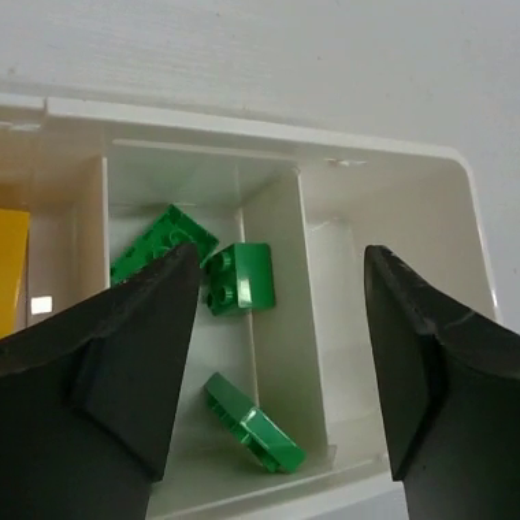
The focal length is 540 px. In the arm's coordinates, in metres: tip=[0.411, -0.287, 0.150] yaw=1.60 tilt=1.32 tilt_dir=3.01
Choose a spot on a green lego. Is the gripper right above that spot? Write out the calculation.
Green lego: at (277, 452)
Going straight down, the gripper lands at: (152, 327)
Gap right in the image ≈ 0.034 m
Gap up in the image ≈ -0.054 m
Image right, in the arm's axes = (cos(yaw), sin(yaw)) = (cos(1.60), sin(1.60)) = (-0.029, 1.000)
Image up, in the arm's axes = (-sin(yaw), cos(yaw)) = (-1.000, -0.029)
Move = gap right * image right + gap up * image up = 0.034 * (-0.029, 1.000) + (-0.054) * (-1.000, -0.029) = (0.053, 0.036) m
New position = tip + move = (0.411, -0.287) + (0.053, 0.036) = (0.464, -0.251) m
Distance to move = sqrt(0.053^2 + 0.036^2) = 0.064 m
Lined up (within 0.02 m)? 0.064 >= 0.02, so no
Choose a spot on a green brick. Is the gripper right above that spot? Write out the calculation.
Green brick: at (174, 229)
Going straight down, the gripper lands at: (152, 327)
Gap right in the image ≈ -0.001 m
Gap up in the image ≈ 0.043 m
Image right, in the arm's axes = (cos(yaw), sin(yaw)) = (cos(1.60), sin(1.60)) = (-0.029, 1.000)
Image up, in the arm's axes = (-sin(yaw), cos(yaw)) = (-1.000, -0.029)
Move = gap right * image right + gap up * image up = -0.001 * (-0.029, 1.000) + 0.043 * (-1.000, -0.029) = (-0.043, -0.002) m
New position = tip + move = (0.411, -0.287) + (-0.043, -0.002) = (0.368, -0.289) m
Distance to move = sqrt((-0.043)^2 + (-0.002)^2) = 0.043 m
Lined up (within 0.02 m)? 0.043 >= 0.02, so no
